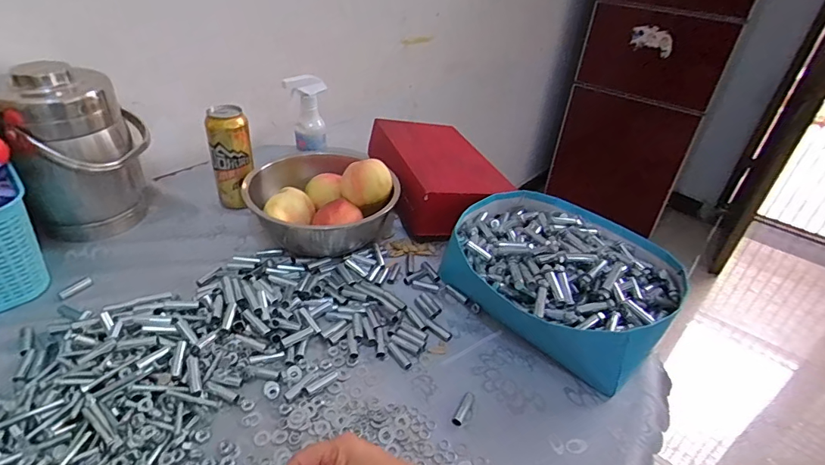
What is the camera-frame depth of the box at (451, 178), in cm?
82.3
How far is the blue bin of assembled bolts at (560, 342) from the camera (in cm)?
63.1
